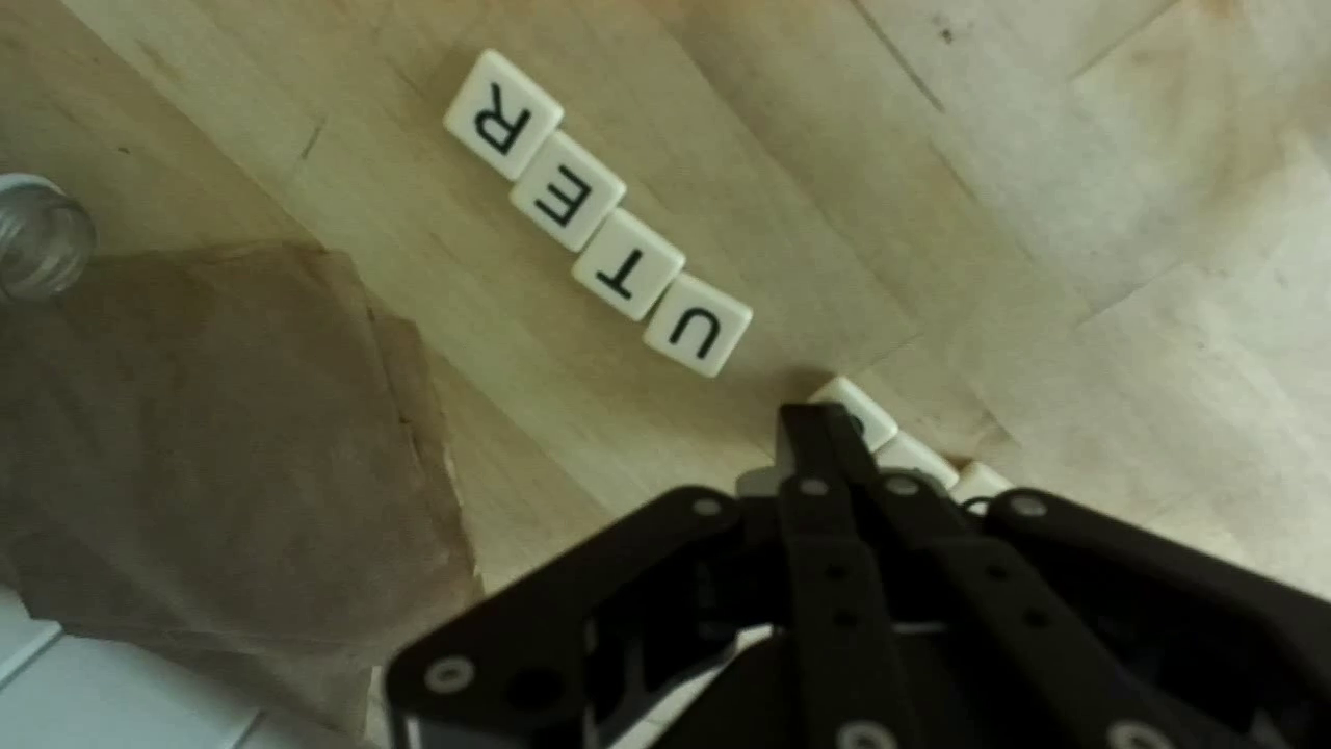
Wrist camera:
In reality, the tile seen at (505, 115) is 1.9 cm wide.
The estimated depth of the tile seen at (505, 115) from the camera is 15.2 cm.
